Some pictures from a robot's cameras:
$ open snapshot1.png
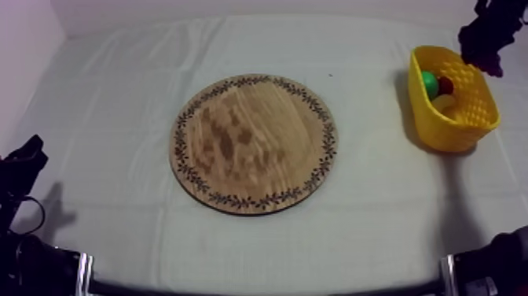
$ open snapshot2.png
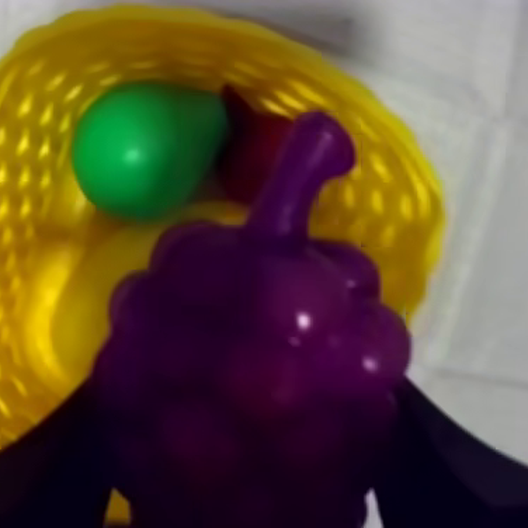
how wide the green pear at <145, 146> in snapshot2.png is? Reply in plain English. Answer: roughly 6 centimetres
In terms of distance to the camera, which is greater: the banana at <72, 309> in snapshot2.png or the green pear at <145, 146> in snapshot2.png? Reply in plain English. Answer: The banana is farther.
